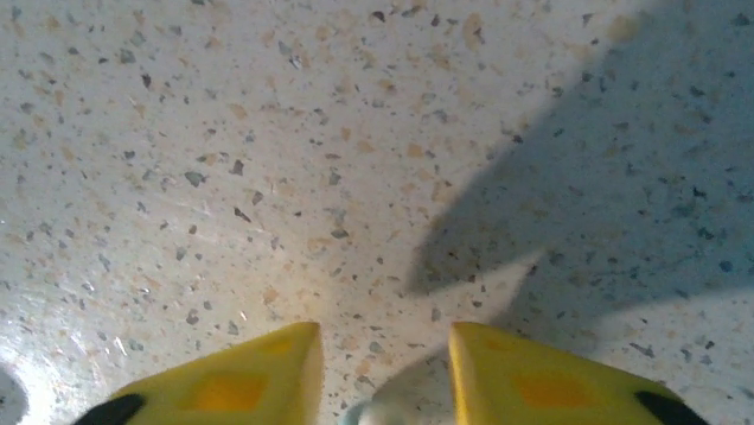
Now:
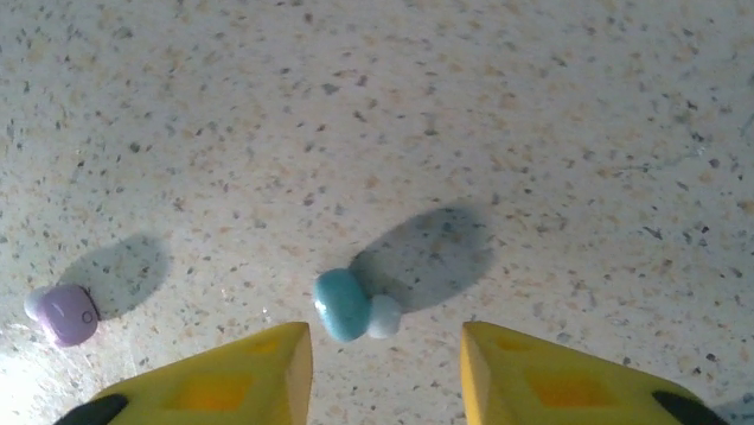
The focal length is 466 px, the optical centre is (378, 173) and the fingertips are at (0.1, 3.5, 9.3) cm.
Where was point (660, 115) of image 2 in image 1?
[655, 206]
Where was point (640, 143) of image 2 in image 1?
[627, 242]
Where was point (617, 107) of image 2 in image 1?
[595, 196]
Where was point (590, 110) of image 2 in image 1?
[559, 202]
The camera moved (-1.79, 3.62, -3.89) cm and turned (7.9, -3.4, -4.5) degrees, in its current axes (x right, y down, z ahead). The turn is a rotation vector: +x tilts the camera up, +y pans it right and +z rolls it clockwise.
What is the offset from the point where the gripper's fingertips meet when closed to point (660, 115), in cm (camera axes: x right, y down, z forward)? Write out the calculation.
Same point in image 1: (655, 206)
Lens distortion: small
With the camera's turn undone = (655, 206) rotated by (-7.9, 3.4, 4.5) degrees = (695, 299)
Shift in y = 299 − 115 = 184 px
Pixels from centre = 299 − 173 = 126 px
Depth = (focal length × move down − pixels from centre × move ahead) / shift = (466 × 3.62 − 126 × (-3.89)) / 184 = (1686.92 − (-490.14)) / 184 = 2177.06 / 184 = 11.8 cm
Right of the camera = (x − centre x) × depth / focal length = (660 − 378) × 11.8 / 466 = 7.1 cm
Down from the camera = (y − centre y) × depth / focal length = (115 − 173) × 11.8 / 466 = -1.5 cm
Offset = (right, down, depth) − fingertips = (7.1, -1.5, 11.8) − (0.1, 3.5, 9.3) = (7.0, -5.0, 2.5) cm
Between the fingers? no
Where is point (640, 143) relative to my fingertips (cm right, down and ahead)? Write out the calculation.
Same point in image 1: (627, 242)
Lens distortion: small
With the camera's turn undone = (627, 242) rotated by (-7.9, 3.4, 4.5) degrees = (664, 335)
Shift in y = 335 − 143 = 192 px
Pixels from centre = 335 − 173 = 162 px
Depth = (focal length × move down − pixels from centre × move ahead) / shift = (466 × 3.62 − 162 × (-3.89)) / 192 = (1686.92 − (-630.18)) / 192 = 2317.1 / 192 = 12.1 cm
Right of the camera = (x − centre x) × depth / focal length = (640 − 378) × 12.1 / 466 = 6.8 cm
Down from the camera = (y − centre y) × depth / focal length = (143 − 173) × 12.1 / 466 = -0.8 cm
Offset = (right, down, depth) − fingertips = (6.8, -0.8, 12.1) − (0.1, 3.5, 9.3) = (6.7, -4.3, 2.8) cm
Between the fingers? no
